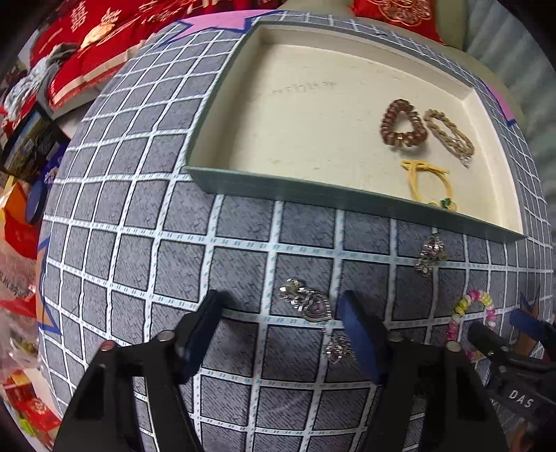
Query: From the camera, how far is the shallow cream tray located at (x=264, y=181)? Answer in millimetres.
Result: 98 mm
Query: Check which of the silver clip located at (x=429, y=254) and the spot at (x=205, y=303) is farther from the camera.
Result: the silver clip located at (x=429, y=254)
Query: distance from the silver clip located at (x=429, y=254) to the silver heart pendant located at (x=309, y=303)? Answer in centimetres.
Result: 8.5 cm
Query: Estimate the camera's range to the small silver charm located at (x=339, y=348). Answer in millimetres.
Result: 105 mm
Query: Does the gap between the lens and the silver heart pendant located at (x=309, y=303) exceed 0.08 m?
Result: yes
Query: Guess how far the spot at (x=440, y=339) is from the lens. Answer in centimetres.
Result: 10.4 cm
